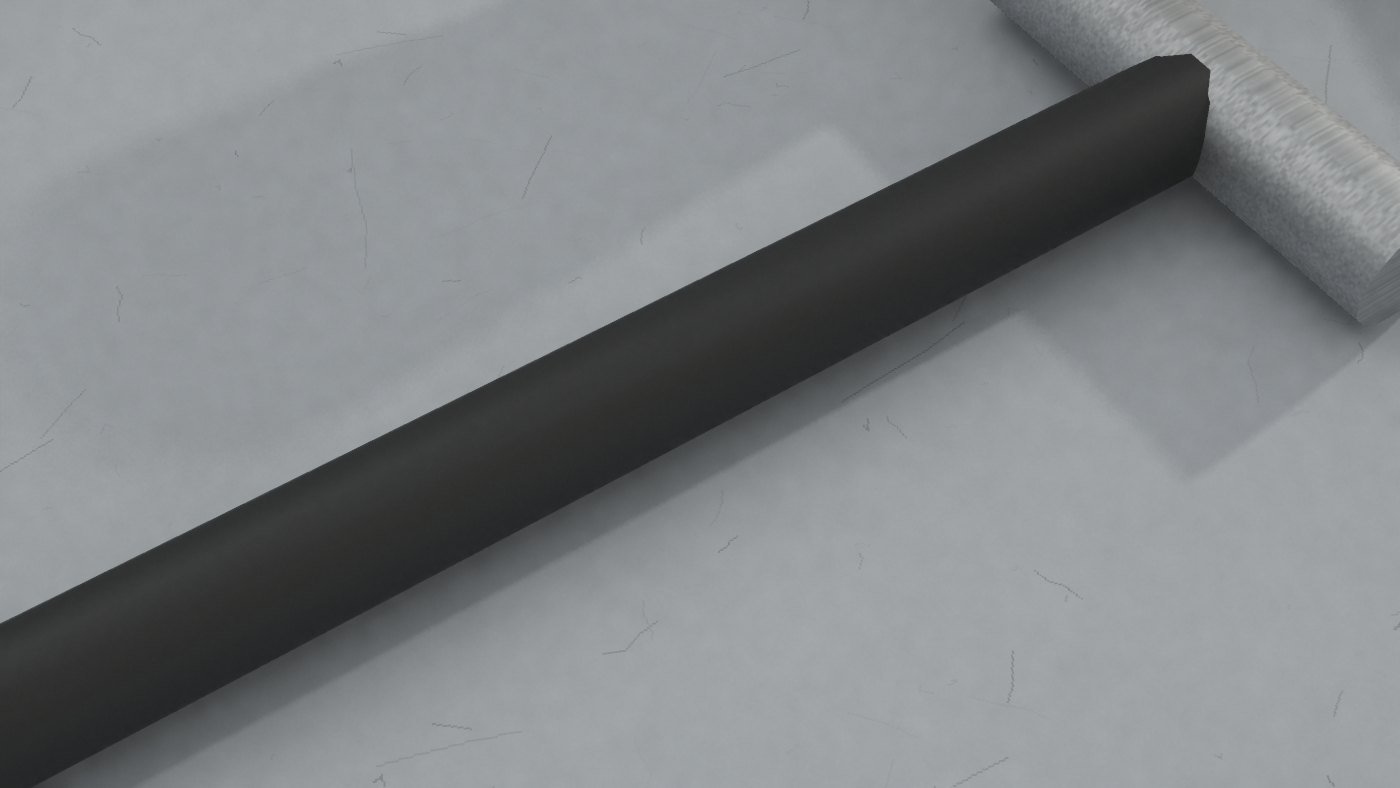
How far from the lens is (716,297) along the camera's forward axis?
310mm

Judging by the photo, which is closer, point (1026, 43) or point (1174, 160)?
point (1174, 160)

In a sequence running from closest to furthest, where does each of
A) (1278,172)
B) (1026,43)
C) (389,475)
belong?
(389,475) < (1278,172) < (1026,43)

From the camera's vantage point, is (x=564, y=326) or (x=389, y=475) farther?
(x=564, y=326)

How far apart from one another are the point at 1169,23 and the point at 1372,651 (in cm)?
13.0

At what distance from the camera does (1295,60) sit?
385mm

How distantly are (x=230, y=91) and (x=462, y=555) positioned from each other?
137 mm

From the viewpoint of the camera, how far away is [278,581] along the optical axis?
0.279 m

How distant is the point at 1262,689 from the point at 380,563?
144 mm

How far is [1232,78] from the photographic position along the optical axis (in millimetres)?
343

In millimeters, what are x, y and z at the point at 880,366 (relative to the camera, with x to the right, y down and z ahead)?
(34, -5, 333)

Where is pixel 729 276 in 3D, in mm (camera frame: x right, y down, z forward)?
(5, -21, 315)

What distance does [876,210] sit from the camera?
0.323 meters

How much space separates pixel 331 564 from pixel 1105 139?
0.534 ft

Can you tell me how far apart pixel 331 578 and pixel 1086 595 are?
125mm

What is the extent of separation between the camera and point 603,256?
13.80 inches

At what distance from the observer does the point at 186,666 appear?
0.901 feet

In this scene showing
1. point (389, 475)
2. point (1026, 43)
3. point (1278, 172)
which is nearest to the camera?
point (389, 475)

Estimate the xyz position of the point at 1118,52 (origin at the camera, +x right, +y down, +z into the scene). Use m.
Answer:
(0.083, -0.068, 0.357)

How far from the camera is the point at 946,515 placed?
1.027ft

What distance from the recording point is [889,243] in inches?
12.57

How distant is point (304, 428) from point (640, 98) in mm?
105
